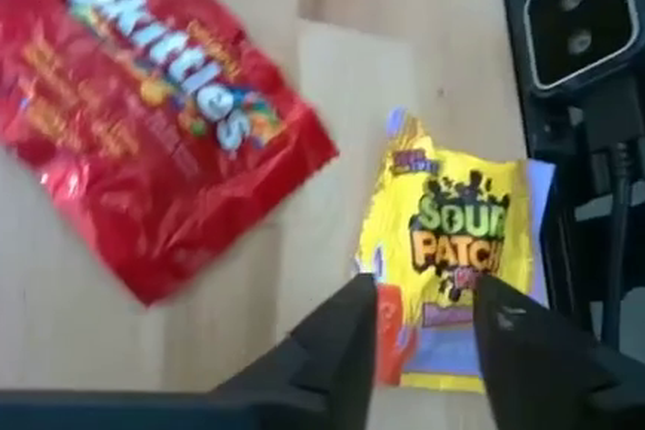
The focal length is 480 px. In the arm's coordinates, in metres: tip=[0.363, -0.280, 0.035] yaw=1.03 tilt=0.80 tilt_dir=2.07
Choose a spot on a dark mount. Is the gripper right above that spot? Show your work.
Dark mount: at (584, 18)
Where the gripper would land: (355, 318)
Offset right in the picture: about 0.071 m
Offset up in the picture: about 0.108 m
Picture right, in the arm's axes = (cos(yaw), sin(yaw)) = (cos(1.03), sin(1.03)) = (0.515, 0.857)
Picture up, in the arm's axes = (-sin(yaw), cos(yaw)) = (-0.857, 0.515)
Move = offset right * picture right + offset up * picture up = 0.071 * (0.515, 0.857) + 0.108 * (-0.857, 0.515) = (-0.056, 0.116) m
Goal = tip + move = (0.363, -0.280) + (-0.056, 0.116) = (0.307, -0.164) m
Distance to move = sqrt((-0.056)^2 + 0.116^2) = 0.129 m
Lined up (within 0.02 m)? 0.129 >= 0.02, so no
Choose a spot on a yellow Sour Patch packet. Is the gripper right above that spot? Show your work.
Yellow Sour Patch packet: at (455, 259)
Where the gripper would land: (355, 318)
Offset right in the picture: about 0.031 m
Offset up in the picture: about 0.020 m
Picture right, in the arm's axes = (cos(yaw), sin(yaw)) = (cos(1.03), sin(1.03)) = (0.515, 0.857)
Picture up, in the arm's axes = (-sin(yaw), cos(yaw)) = (-0.857, 0.515)
Move = offset right * picture right + offset up * picture up = 0.031 * (0.515, 0.857) + 0.020 * (-0.857, 0.515) = (-0.001, 0.037) m
Goal = tip + move = (0.363, -0.280) + (-0.001, 0.037) = (0.362, -0.243) m
Distance to move = sqrt((-0.001)^2 + 0.037^2) = 0.037 m
Lined up (within 0.02 m)? 0.037 >= 0.02, so no
